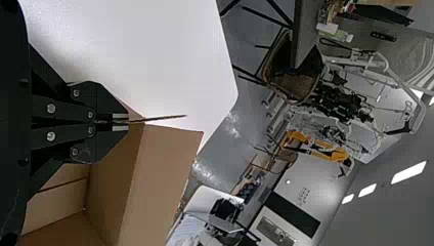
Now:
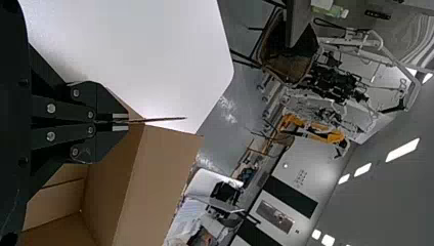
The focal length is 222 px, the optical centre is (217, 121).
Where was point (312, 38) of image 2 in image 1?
[317, 58]
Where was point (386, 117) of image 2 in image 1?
[391, 138]
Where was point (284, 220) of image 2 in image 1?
[284, 239]
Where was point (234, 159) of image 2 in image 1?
[236, 175]
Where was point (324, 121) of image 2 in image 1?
[329, 139]
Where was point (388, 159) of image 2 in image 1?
[394, 181]
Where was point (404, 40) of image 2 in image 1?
[410, 62]
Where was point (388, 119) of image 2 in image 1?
[393, 140]
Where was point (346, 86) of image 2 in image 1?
[351, 106]
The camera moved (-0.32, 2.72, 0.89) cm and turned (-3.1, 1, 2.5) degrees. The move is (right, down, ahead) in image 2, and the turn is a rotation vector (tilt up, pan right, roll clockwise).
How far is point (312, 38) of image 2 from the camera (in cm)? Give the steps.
Same point in image 1: (317, 58)
Lens distortion: small
With the camera's turn undone = (317, 58) rotated by (3.1, -1, -2.5) degrees = (311, 41)
Shift in y = 41 - 38 = 3 px, too small to triangulate
Depth by eye: about 184.2 cm
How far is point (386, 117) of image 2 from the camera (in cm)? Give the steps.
Same point in image 1: (391, 138)
Lens distortion: small
With the camera's turn undone = (391, 138) rotated by (3.1, -1, -2.5) degrees = (385, 118)
Shift in x = 385 - 386 = -1 px, too small to triangulate
Depth by eye: about 651.2 cm
